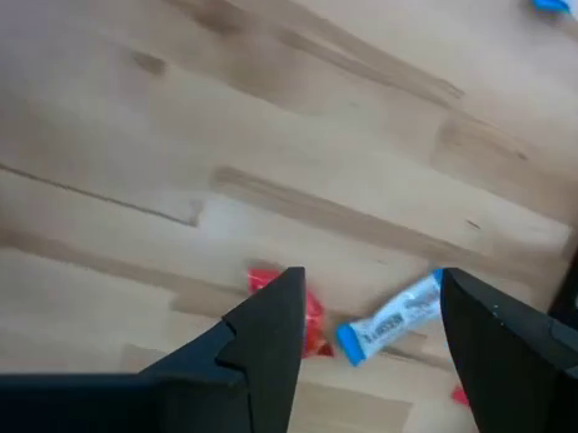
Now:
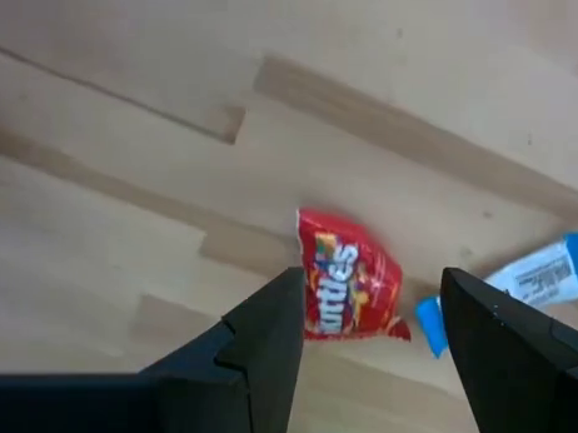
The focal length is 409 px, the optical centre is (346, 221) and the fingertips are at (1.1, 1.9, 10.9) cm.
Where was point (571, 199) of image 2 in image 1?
[434, 246]
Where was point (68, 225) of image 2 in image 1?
[63, 297]
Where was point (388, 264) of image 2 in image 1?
[313, 302]
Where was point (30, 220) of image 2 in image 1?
[31, 296]
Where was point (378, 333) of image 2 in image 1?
[311, 353]
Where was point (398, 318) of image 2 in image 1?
[325, 341]
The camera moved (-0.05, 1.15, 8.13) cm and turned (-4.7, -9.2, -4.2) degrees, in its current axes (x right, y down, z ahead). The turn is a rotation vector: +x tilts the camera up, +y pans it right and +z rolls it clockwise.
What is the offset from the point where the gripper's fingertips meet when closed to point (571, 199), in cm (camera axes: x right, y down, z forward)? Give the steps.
Same point in image 1: (434, 246)
Lens distortion: small
With the camera's turn undone = (434, 246) rotated by (4.7, 9.2, 4.2) degrees = (505, 222)
Disparity in x = 505 - 571 = -66 px
Pixels from centre = 505 - 346 = 159 px
Depth = (focal length * move right - pixels from centre * move ahead) / disparity = (409 * (-0.05) - 159 * 8.13) / (-66) = (-20.45 - 1292.67) / (-66) = -1313.12 / (-66) = 19.9 cm
Right of the camera = (x - centre x) * depth / focal length = (571 - 346) * 19.9 / 409 = 10.9 cm
Down from the camera = (y - centre y) * depth / focal length = (199 - 221) * 19.9 / 409 = -1.1 cm
Offset = (right, down, depth) - fingertips = (10.9, -1.1, 19.9) - (1.1, 1.9, 10.9) = (9.8, -3.0, 9.0) cm
If I closed now, would that point be between the fingertips? no
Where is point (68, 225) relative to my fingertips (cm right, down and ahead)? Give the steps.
Same point in image 1: (63, 297)
Lens distortion: small
With the camera's turn undone = (63, 297) rotated by (4.7, 9.2, 4.2) degrees = (150, 241)
Disparity in x = 150 - 68 = 82 px
Pixels from centre = 150 - 346 = -196 px
Depth = (focal length * move right - pixels from centre * move ahead) / disparity = (409 * (-0.05) - (-196) * 8.13) / 82 = (-20.45 - (-1593.48)) / 82 = 1573.03 / 82 = 19.2 cm
Right of the camera = (x - centre x) * depth / focal length = (68 - 346) * 19.2 / 409 = -13.1 cm
Down from the camera = (y - centre y) * depth / focal length = (225 - 221) * 19.2 / 409 = 0.2 cm
Offset = (right, down, depth) - fingertips = (-13.1, 0.2, 19.2) - (1.1, 1.9, 10.9) = (-14.2, -1.7, 8.3) cm
If I closed now, would that point be between the fingertips? no
